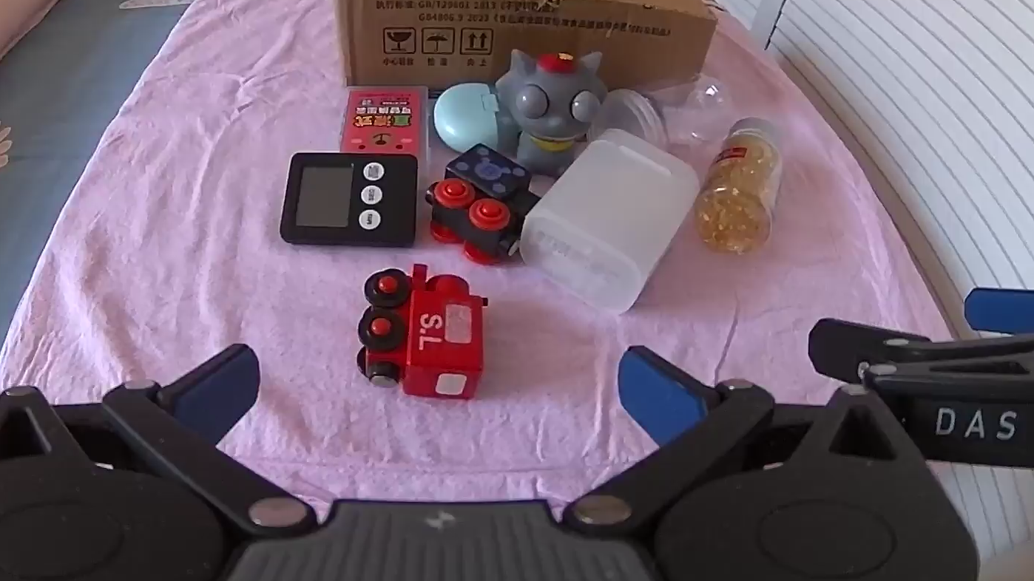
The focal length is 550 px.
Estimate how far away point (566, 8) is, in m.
0.317
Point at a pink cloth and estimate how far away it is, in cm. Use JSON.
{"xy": [164, 261], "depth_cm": 26.4}
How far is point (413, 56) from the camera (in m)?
0.341
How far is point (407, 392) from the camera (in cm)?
21.4
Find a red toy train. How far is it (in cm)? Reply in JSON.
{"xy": [418, 328], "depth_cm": 21.2}
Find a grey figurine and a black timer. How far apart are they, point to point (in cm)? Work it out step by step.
Grey figurine: at (555, 94), depth ≈ 27.7 cm
Black timer: at (341, 198), depth ≈ 28.0 cm
Offset across the image ≈ 12.3 cm
Depth offset = 28.0 - 27.7 = 0.3 cm
Straight-line distance = sqrt(offset across the image^2 + depth offset^2) = sqrt(12.3^2 + 0.3^2) = 12.3 cm
